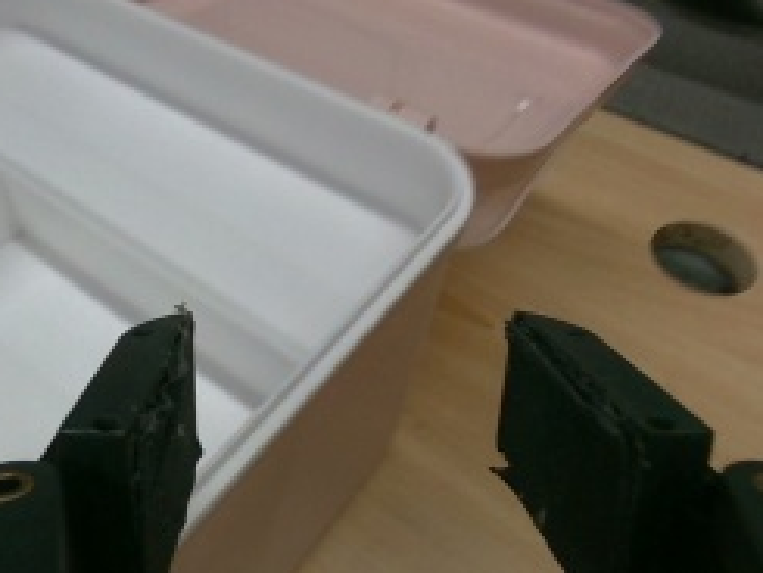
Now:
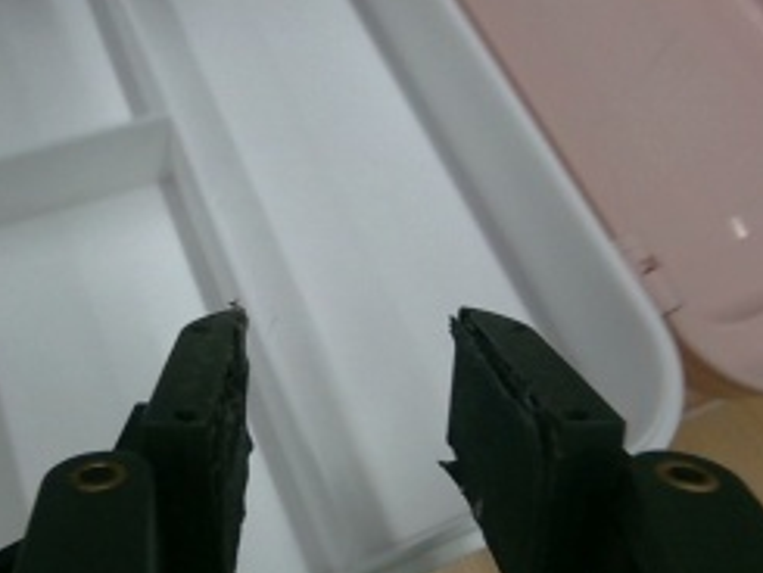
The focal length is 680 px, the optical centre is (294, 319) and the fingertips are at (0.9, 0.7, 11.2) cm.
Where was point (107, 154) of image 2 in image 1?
out of view
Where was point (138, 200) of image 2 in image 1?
[5, 258]
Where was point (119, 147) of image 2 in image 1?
out of view
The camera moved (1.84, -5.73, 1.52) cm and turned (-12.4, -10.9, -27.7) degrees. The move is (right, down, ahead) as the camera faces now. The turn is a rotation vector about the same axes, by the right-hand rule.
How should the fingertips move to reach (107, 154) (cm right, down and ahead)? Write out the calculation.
Match in image 1: out of view, so can't triangulate
Depth by eye: about 16.9 cm
Right of the camera = (x - centre x) * depth / focal length = (107 - 294) * 16.9 / 680 = -4.6 cm
Down from the camera = (y - centre y) * depth / focal length = (154 - 319) * 16.9 / 680 = -4.1 cm
Offset = (right, down, depth) - fingertips = (-4.6, -4.1, 16.9) - (0.9, 0.7, 11.2) = (-5.5, -4.8, 5.7) cm
Between the fingers? no
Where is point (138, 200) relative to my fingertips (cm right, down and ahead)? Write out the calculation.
Match in image 1: (5, 258)
Lens distortion: small
With the camera's turn undone = (5, 258) rotated by (12.4, 10.9, 27.7) degrees = (226, 17)
Parallax in y = 17 - 200 = -183 px
Pixels from centre = 17 - 319 = -302 px
Depth = (focal length * move down - pixels from centre * move ahead) / parallax = (680 * (-5.73) - (-302) * 1.52) / (-183) = (-3896.4 - (-459.04)) / (-183) = -3437.36 / (-183) = 18.8 cm
Right of the camera = (x - centre x) * depth / focal length = (138 - 294) * 18.8 / 680 = -4.3 cm
Down from the camera = (y - centre y) * depth / focal length = (200 - 319) * 18.8 / 680 = -3.3 cm
Offset = (right, down, depth) - fingertips = (-4.3, -3.3, 18.8) - (0.9, 0.7, 11.2) = (-5.2, -4.0, 7.6) cm
Between the fingers? no
